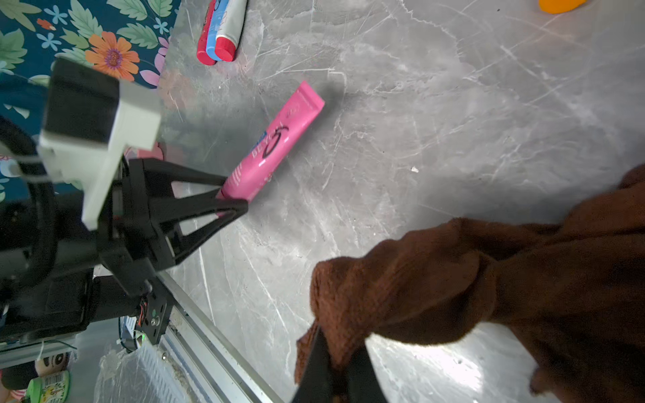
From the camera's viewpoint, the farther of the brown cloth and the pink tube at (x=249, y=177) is the pink tube.
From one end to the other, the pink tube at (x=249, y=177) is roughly 12.6 centimetres.
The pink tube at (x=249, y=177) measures 2.9 centimetres across.
